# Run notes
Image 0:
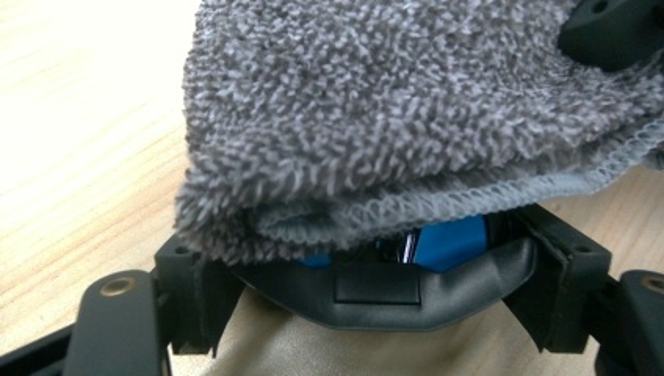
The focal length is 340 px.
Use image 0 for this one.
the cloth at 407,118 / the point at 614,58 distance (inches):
2.5
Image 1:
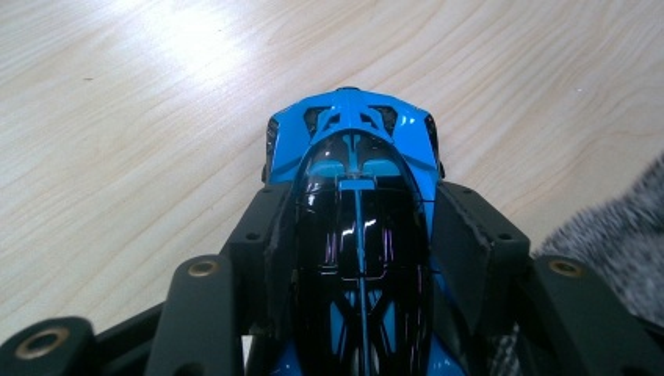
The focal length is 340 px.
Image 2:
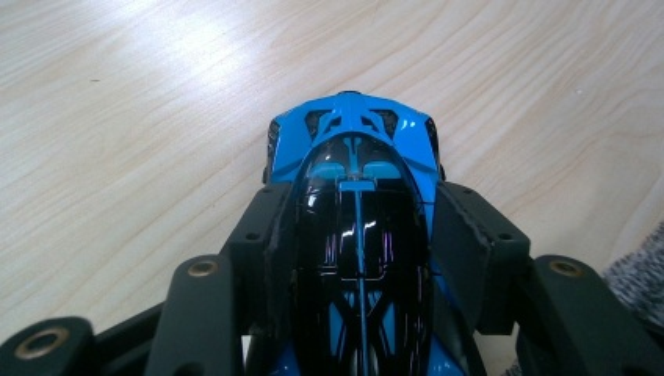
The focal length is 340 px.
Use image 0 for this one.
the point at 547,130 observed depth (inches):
2.6
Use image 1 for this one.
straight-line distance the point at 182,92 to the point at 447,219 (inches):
6.0
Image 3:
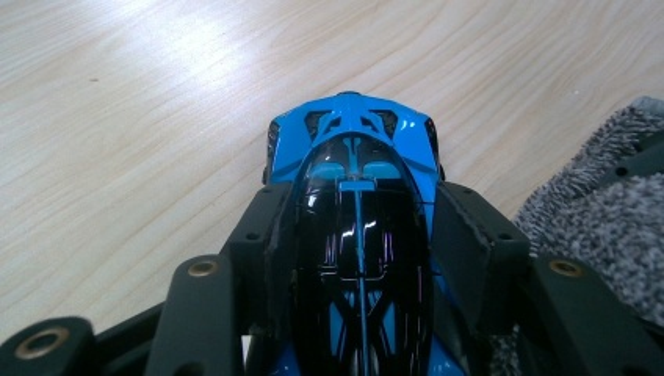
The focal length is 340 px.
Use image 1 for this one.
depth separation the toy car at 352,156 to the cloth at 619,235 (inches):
0.9
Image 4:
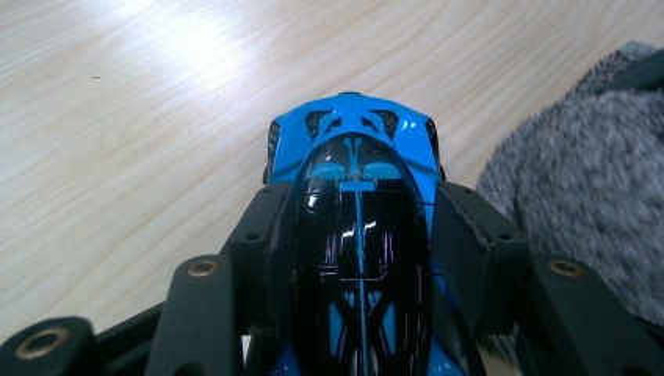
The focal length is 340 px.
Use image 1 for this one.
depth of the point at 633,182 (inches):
5.8
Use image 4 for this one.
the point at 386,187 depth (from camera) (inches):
3.8
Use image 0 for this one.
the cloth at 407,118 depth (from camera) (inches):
2.2
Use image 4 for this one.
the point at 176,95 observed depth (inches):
7.0
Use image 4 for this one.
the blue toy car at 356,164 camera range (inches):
4.4
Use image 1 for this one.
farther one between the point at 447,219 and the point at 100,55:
point at 100,55
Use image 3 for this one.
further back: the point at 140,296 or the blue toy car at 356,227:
point at 140,296
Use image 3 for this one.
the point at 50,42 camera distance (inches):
7.9
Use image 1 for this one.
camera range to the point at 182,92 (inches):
7.0
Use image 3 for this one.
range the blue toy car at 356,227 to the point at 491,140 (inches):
4.2
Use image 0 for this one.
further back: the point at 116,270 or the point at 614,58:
point at 116,270
